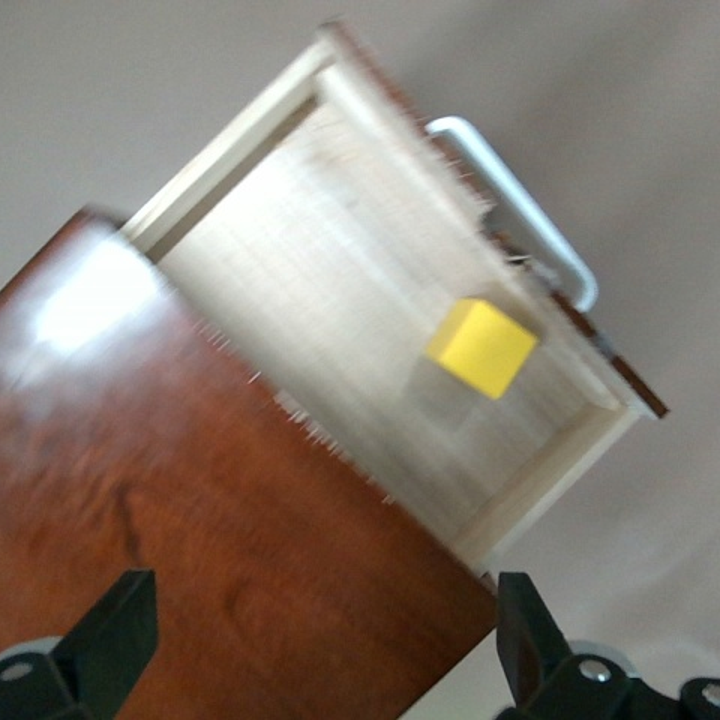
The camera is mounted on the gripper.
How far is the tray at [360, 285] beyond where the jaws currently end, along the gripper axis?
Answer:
The tray at [360, 285] is 25.8 centimetres ahead.
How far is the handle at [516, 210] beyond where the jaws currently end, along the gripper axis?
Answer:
The handle at [516, 210] is 24.7 centimetres ahead.
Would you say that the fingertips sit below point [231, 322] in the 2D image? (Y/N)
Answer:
Y.
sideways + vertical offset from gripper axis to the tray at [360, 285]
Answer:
Move 0.7 centimetres right and 9.7 centimetres up.
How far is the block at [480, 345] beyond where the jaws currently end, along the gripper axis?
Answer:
The block at [480, 345] is 22.7 centimetres ahead.
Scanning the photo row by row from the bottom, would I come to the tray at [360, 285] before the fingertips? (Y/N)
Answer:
N.
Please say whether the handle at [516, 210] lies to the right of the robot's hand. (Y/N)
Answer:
Y.
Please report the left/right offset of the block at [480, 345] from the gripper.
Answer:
Around 8.7 centimetres right.
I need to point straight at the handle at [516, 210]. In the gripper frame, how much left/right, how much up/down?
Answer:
You'd move 11.4 centimetres right and 14.8 centimetres up.
